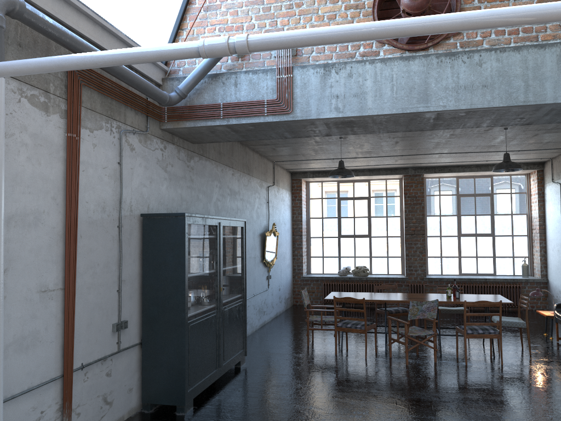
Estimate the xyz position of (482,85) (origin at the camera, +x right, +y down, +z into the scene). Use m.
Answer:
(2.26, -1.39, 5.43)

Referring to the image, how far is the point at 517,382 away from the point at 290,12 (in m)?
5.74

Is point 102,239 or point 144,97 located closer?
point 102,239

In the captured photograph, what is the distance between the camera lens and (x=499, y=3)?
18.2 ft

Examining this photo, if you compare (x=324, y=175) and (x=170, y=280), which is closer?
(x=170, y=280)

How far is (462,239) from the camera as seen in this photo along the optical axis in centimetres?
1401

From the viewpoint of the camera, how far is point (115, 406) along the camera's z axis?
520 cm

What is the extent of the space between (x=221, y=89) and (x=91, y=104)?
1764 millimetres

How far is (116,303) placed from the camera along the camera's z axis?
527cm

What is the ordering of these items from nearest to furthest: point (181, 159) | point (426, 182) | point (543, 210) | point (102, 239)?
point (102, 239) → point (181, 159) → point (543, 210) → point (426, 182)

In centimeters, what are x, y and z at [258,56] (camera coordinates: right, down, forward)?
(-27, -195, 617)

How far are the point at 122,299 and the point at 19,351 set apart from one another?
5.01 feet

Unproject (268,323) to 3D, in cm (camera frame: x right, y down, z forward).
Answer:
(-29, 261, 1128)

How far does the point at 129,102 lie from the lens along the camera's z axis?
5516 millimetres

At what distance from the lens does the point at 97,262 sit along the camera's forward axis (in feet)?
16.2

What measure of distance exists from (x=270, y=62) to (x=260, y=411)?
4211mm

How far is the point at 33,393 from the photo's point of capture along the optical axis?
4.04 m

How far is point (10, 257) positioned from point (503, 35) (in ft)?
18.0

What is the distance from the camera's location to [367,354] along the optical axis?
27.0ft

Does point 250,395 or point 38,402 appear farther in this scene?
point 250,395

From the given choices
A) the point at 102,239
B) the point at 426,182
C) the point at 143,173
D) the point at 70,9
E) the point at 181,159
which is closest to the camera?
the point at 70,9

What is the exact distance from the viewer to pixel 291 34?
265 cm

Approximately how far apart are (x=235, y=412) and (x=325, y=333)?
468cm
